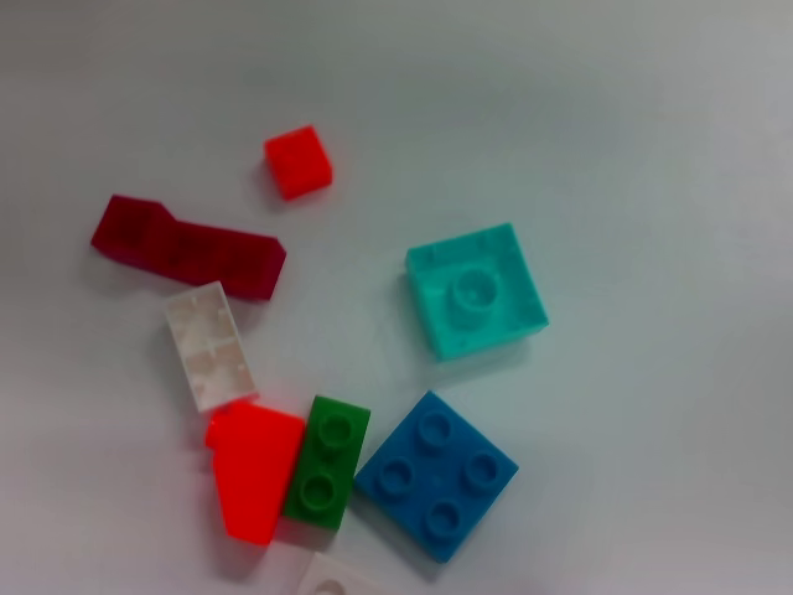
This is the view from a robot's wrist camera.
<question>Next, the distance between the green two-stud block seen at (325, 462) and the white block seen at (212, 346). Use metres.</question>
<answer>Approximately 0.04 metres.</answer>
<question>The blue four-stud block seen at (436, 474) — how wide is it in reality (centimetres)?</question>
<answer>Approximately 3 centimetres.</answer>
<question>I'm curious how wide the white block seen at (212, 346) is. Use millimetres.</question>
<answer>Approximately 16 millimetres.</answer>
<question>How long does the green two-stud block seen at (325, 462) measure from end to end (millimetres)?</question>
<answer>Approximately 31 millimetres.</answer>
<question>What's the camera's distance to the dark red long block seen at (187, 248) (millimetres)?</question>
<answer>Approximately 205 millimetres.</answer>
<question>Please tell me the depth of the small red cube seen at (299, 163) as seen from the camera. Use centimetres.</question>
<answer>Approximately 22 centimetres.</answer>
